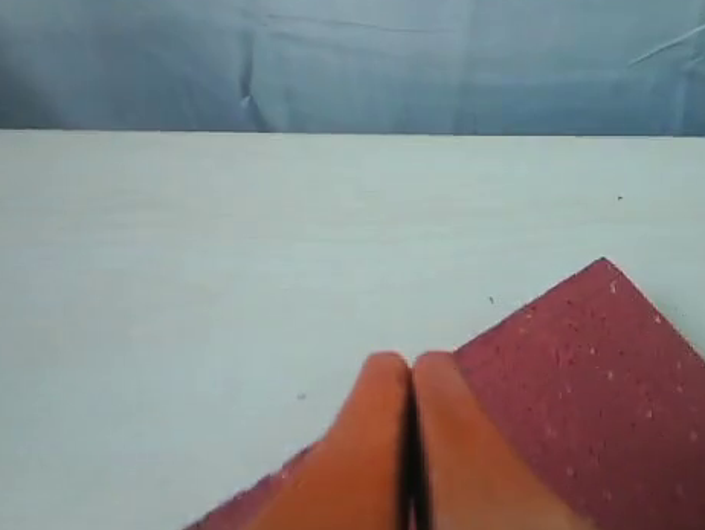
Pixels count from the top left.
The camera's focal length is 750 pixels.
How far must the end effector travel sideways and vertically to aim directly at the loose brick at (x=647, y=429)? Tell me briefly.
Shift it 2.9 inches right and 2.8 inches down.
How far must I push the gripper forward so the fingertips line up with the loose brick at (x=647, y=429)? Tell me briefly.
3.6 inches along the approach axis.
